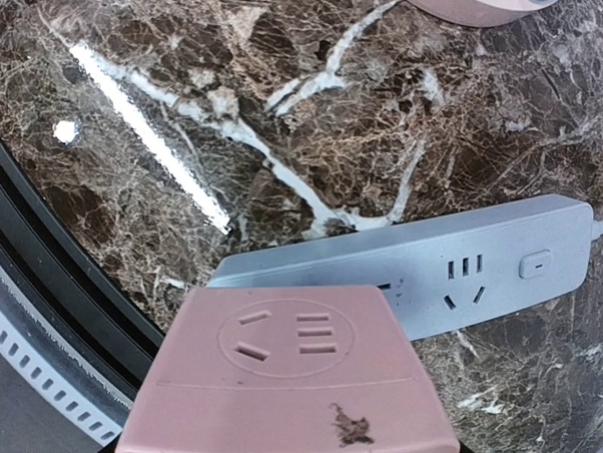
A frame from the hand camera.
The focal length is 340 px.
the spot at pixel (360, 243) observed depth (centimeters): 12.8
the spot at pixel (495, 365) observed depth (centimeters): 17.4
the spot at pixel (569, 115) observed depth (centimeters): 13.1
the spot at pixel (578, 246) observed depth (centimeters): 12.2
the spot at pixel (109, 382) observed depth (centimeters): 16.5
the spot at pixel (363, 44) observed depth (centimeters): 12.2
